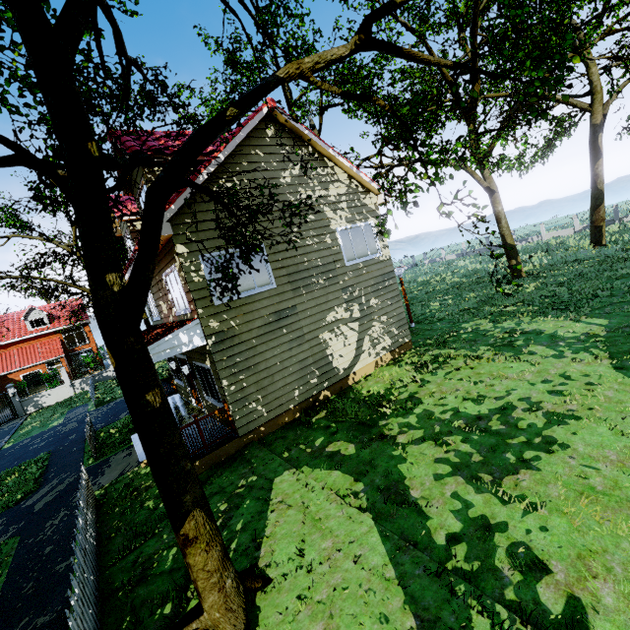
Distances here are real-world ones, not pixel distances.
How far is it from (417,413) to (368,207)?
7.94 meters

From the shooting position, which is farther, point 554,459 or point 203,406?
point 203,406

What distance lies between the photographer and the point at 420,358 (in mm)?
11859

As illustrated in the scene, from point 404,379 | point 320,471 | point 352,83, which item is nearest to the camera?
point 320,471

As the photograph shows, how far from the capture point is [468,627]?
11.4 feet

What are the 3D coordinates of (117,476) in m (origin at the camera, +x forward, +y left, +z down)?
(9.52, 5.96, 4.89)

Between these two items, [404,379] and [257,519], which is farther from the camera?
[404,379]

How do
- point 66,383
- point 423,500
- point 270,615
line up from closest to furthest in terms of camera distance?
point 270,615, point 423,500, point 66,383

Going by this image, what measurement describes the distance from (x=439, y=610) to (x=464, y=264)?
36687 millimetres

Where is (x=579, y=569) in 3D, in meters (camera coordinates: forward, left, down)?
(3.74, -3.14, 3.02)

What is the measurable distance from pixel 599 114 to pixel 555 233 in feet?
59.3

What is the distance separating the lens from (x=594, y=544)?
396 cm

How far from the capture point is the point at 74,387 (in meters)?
26.3

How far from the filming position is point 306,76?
368 centimetres

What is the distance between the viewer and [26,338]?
34.5m

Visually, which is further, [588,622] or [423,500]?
[423,500]

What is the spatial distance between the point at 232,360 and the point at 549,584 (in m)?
7.47

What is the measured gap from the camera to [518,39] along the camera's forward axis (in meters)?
15.4

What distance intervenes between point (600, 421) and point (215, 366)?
8.60 meters

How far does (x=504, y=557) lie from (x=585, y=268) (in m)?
20.7

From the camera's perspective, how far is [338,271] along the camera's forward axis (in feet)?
36.8

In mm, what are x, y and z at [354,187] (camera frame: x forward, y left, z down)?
(11891, -1505, -4812)

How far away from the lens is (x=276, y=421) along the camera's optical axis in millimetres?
9547
